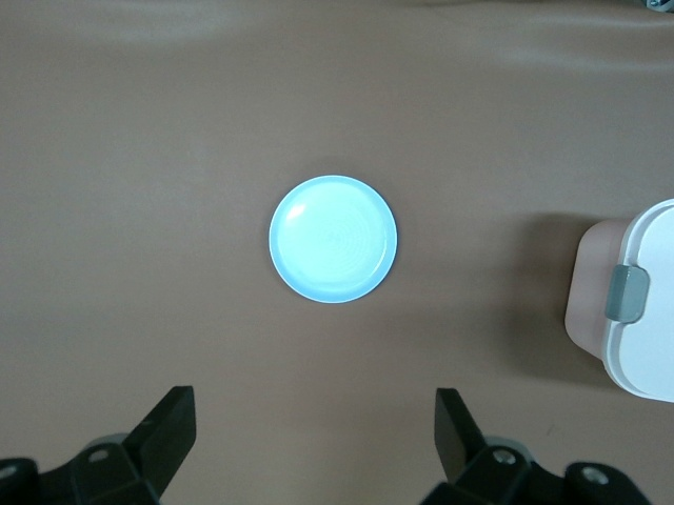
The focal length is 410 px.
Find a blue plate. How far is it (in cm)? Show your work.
Position in the image: (333, 236)
Endpoints: (270, 239), (396, 239)
Span in pixels = 396 − 270 = 126 px
Real span ≈ 18.4 cm
Distance = focal length × real span ÷ span in pixels = 410 × 18.4 ÷ 126 = 59.9 cm
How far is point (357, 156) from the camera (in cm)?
60.1
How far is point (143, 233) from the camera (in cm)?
60.8
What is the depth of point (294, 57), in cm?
58.8
